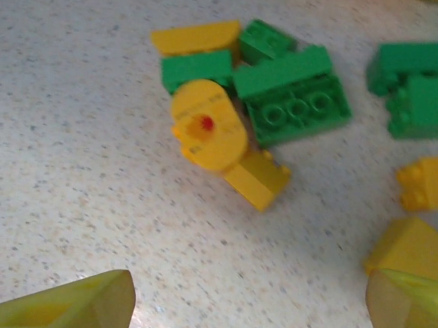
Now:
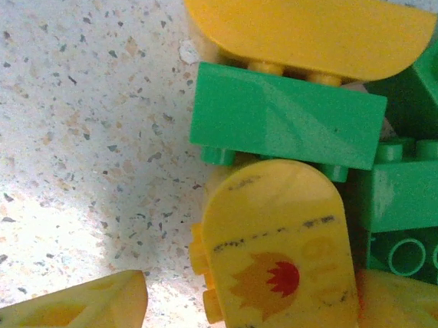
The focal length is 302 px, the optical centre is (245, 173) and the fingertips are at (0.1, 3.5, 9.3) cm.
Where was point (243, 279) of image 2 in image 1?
[190, 127]
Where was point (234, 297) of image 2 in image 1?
[188, 136]
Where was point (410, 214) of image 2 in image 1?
[254, 85]
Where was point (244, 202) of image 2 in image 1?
[183, 97]
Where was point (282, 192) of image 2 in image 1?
[197, 90]
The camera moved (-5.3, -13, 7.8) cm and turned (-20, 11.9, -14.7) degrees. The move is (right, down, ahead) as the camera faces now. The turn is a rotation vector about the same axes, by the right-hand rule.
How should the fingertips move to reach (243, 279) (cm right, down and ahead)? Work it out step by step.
Same point in image 1: (190, 127)
Lens distortion: small
Corrected for the turn = (190, 127) rotated by (20, -11.9, 14.7) degrees = (141, -24)
Disparity in y = -24 - 279 = -303 px
Pixels from centre = -24 - 173 = -197 px
Depth = (focal length * move down - pixels from centre * move ahead) / disparity = (302 * (-13) - (-197) * 7.8) / (-303) = (-3926 - (-1536.6)) / (-303) = -2389.4 / (-303) = 7.9 cm
Right of the camera = (x - centre x) * depth / focal length = (243 - 245) * 7.9 / 302 = -0.1 cm
Down from the camera = (y - centre y) * depth / focal length = (279 - 173) * 7.9 / 302 = 2.8 cm
Offset = (right, down, depth) - fingertips = (-0.1, 2.8, 7.9) - (0.1, 3.5, 9.3) = (-0.2, -0.7, -1.4) cm
Between the fingers? maybe
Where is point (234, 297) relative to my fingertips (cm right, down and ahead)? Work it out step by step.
Same point in image 1: (188, 136)
Lens distortion: small
Corrected for the turn = (188, 136) rotated by (20, -11.9, 14.7) degrees = (137, -13)
Disparity in y = -13 - 297 = -310 px
Pixels from centre = -13 - 173 = -186 px
Depth = (focal length * move down - pixels from centre * move ahead) / disparity = (302 * (-13) - (-186) * 7.8) / (-310) = (-3926 - (-1450.8)) / (-310) = -2475.2 / (-310) = 8.0 cm
Right of the camera = (x - centre x) * depth / focal length = (234 - 245) * 8.0 / 302 = -0.3 cm
Down from the camera = (y - centre y) * depth / focal length = (297 - 173) * 8.0 / 302 = 3.3 cm
Offset = (right, down, depth) - fingertips = (-0.3, 3.3, 8.0) - (0.1, 3.5, 9.3) = (-0.4, -0.2, -1.3) cm
Between the fingers? yes
